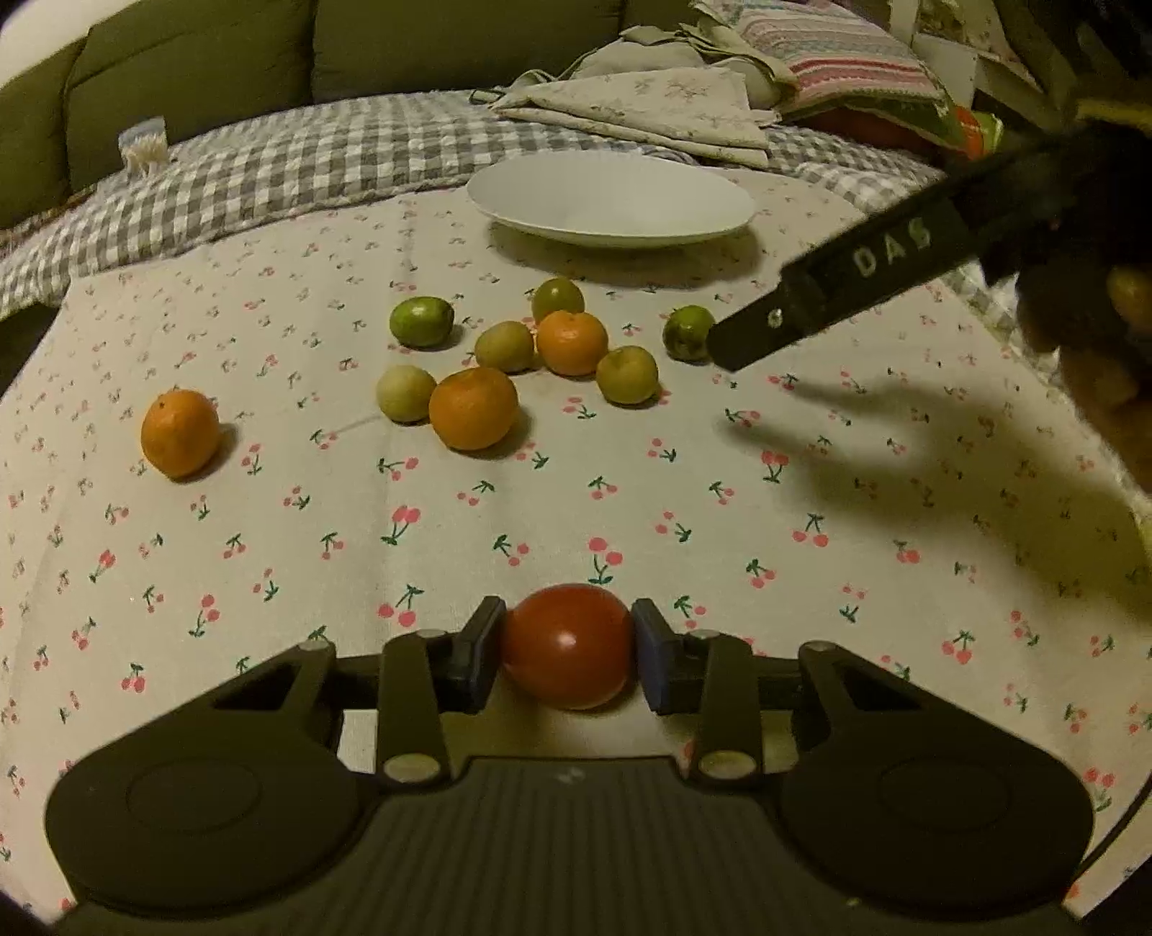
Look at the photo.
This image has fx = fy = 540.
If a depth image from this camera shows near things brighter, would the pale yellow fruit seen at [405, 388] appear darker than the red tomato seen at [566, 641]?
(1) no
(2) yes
(2)
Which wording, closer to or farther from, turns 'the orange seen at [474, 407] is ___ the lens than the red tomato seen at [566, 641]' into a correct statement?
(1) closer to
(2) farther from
(2)
